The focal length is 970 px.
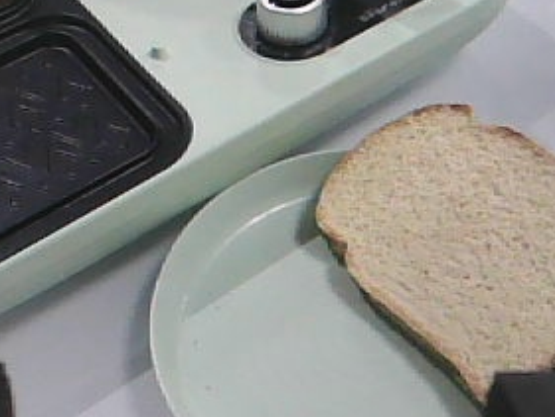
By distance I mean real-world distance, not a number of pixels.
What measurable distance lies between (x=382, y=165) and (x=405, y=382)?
0.336 feet

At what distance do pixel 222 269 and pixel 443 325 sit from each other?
102mm

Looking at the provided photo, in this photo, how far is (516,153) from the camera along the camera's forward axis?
0.444 meters

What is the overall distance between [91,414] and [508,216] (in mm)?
200

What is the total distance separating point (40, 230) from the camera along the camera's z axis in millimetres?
396

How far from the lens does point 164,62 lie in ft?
1.487

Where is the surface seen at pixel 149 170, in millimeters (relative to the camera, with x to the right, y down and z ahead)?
(-55, -16, 413)

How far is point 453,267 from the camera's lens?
43.0cm

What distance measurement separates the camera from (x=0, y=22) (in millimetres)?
478

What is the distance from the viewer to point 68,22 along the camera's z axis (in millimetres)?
478

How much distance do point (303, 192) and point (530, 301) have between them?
0.383 ft

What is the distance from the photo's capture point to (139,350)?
425 mm

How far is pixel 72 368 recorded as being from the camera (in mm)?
420

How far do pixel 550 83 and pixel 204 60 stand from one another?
192mm

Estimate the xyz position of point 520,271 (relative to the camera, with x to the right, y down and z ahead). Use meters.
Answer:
(0.103, 0.027, 0.415)

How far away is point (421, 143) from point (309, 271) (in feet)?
0.263

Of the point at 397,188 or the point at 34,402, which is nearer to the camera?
the point at 34,402

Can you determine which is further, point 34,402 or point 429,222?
point 429,222

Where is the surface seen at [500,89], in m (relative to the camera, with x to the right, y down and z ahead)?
(0.119, -0.063, 0.520)

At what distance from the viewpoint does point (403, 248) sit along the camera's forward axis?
0.442m
